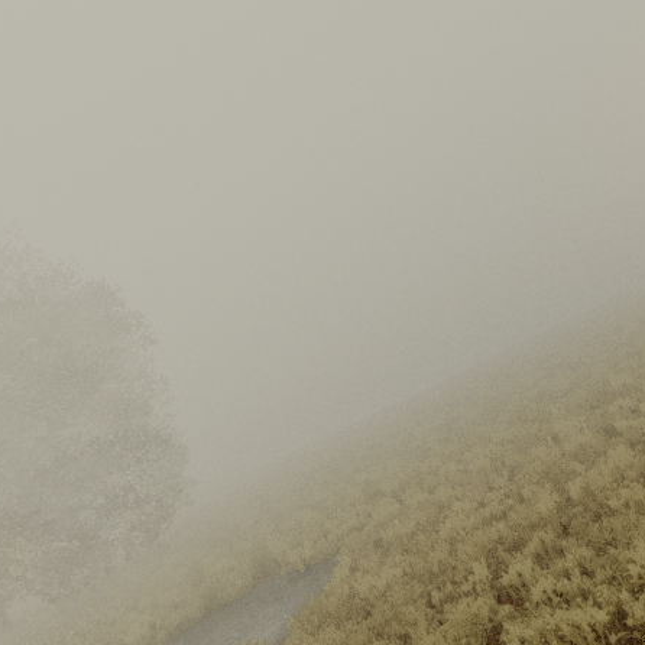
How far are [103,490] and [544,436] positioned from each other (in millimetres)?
19572

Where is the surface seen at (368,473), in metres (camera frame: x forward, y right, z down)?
(18.36, 1.94, 6.05)

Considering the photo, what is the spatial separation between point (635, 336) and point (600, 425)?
38.8ft

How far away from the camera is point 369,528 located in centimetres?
1051

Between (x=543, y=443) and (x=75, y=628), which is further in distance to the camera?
(x=75, y=628)

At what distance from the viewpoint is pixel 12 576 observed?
17.1m

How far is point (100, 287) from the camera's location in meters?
24.0

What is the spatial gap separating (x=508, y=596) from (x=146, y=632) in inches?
389

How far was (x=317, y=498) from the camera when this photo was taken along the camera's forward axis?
17008mm

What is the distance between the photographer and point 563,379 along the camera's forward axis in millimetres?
15282

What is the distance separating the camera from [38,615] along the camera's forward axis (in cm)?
2182

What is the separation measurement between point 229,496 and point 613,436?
32749 mm

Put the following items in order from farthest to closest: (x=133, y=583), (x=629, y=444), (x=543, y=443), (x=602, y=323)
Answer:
(x=602, y=323), (x=133, y=583), (x=543, y=443), (x=629, y=444)

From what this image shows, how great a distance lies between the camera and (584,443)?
28.7 feet

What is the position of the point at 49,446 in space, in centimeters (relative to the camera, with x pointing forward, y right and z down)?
(2302, -1238, 575)

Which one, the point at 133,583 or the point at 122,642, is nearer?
the point at 122,642

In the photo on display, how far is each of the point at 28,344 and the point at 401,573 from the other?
18671mm

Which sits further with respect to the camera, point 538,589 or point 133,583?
point 133,583

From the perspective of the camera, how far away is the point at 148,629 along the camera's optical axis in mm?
12108

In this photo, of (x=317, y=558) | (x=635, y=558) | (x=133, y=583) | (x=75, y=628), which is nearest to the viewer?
(x=635, y=558)

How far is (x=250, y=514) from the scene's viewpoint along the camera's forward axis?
21.1m

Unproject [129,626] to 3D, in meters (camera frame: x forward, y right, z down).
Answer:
(12.99, -5.01, 8.12)

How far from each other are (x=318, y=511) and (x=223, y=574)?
3116 millimetres
